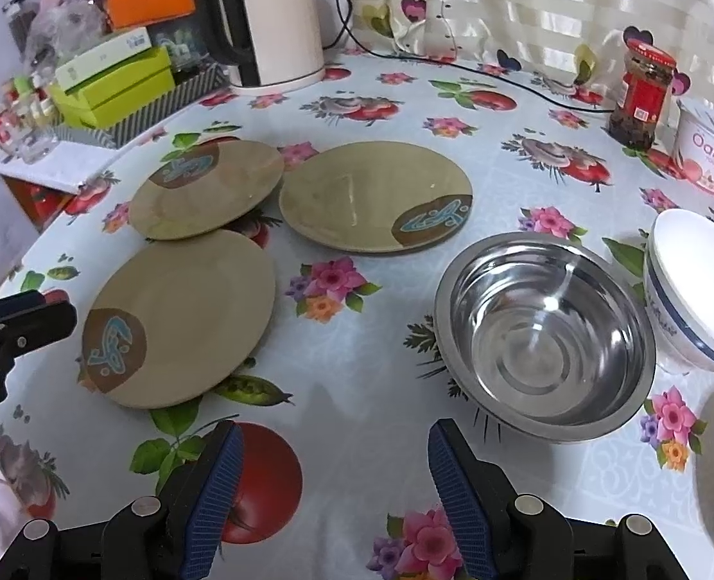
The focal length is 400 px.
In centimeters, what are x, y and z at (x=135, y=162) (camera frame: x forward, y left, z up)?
(41.1, 26.6, 16.2)

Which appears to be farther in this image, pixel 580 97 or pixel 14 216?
pixel 14 216

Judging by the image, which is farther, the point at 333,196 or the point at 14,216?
the point at 14,216

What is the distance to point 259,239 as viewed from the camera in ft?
0.972

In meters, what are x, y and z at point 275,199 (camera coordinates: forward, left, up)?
(0.327, 0.069, 0.078)

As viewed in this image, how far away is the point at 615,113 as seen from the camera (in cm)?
38.4

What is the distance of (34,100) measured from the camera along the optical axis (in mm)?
485

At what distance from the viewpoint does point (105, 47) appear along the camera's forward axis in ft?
1.299

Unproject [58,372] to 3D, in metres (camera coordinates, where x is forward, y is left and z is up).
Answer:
(0.229, 0.223, -0.057)

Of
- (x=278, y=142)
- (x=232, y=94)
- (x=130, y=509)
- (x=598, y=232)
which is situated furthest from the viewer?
(x=232, y=94)

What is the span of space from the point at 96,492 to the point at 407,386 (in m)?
0.196

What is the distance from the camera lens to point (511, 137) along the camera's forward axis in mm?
382

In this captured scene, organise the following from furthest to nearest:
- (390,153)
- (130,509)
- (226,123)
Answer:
(226,123) → (390,153) → (130,509)

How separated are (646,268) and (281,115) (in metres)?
0.414

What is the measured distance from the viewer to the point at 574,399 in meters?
0.189

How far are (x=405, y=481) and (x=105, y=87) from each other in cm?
59.7

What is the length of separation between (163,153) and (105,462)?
0.365 meters

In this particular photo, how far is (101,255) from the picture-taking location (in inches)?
12.13

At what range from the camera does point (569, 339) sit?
0.212 m

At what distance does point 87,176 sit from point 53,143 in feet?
0.837

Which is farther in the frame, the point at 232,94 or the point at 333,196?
the point at 232,94

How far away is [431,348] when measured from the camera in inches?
8.88

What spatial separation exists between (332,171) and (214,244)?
11.9cm
